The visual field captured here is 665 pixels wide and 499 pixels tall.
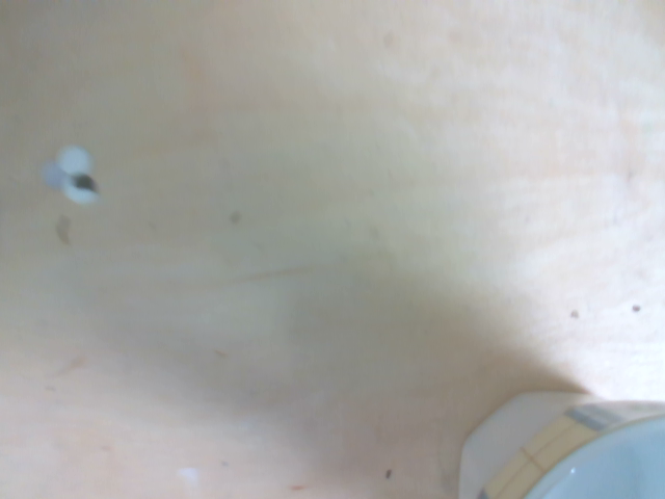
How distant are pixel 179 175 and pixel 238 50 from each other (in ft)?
0.094

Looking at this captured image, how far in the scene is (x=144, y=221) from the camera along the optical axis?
0.135 m

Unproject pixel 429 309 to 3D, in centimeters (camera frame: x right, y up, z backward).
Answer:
(2.2, -1.5, -14.2)

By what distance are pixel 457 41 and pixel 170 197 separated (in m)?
0.069

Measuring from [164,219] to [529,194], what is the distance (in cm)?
7.9

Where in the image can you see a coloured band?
(544,445)

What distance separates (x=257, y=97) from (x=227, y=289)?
1.64 inches

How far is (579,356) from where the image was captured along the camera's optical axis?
0.145 m

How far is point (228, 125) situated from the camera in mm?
132

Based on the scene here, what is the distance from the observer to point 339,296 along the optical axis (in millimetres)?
140

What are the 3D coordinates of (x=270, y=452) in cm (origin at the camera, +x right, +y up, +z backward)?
(-1.4, -4.7, -14.4)

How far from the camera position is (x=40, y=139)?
0.131 meters

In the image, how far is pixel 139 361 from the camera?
13.9cm

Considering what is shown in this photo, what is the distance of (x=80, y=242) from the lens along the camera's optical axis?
0.135 metres

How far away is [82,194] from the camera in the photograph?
0.133m
